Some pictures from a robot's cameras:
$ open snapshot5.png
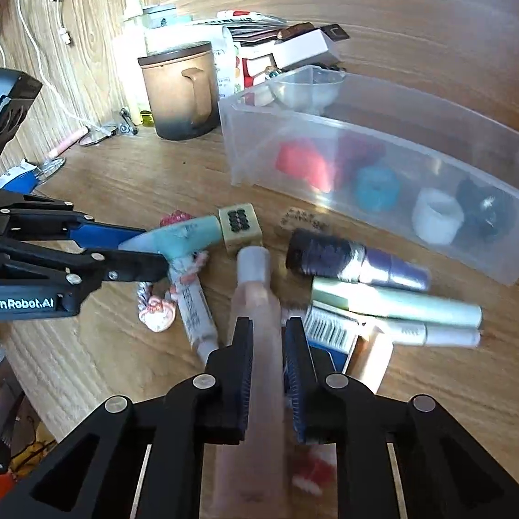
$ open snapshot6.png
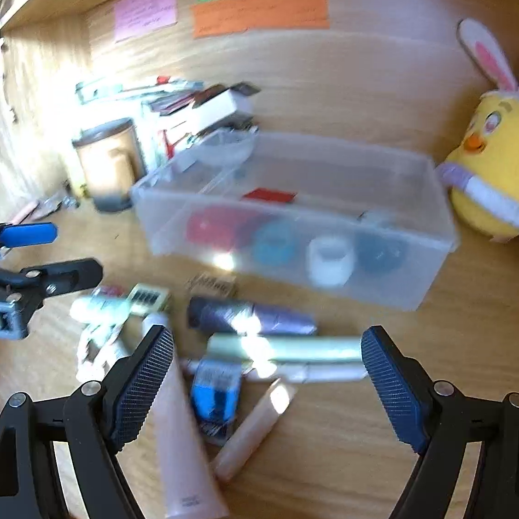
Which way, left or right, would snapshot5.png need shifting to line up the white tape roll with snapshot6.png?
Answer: left
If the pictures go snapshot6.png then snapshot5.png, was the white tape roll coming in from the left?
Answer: yes
